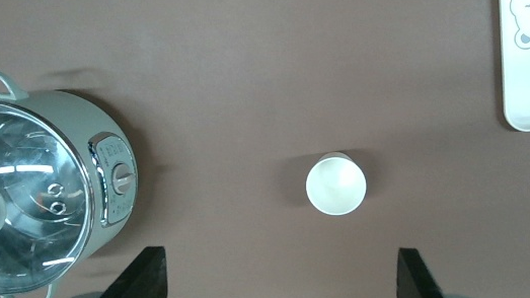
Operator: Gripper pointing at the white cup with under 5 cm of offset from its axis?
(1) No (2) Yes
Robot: 1
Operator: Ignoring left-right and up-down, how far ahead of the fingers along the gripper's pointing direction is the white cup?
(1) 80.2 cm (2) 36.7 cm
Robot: 2
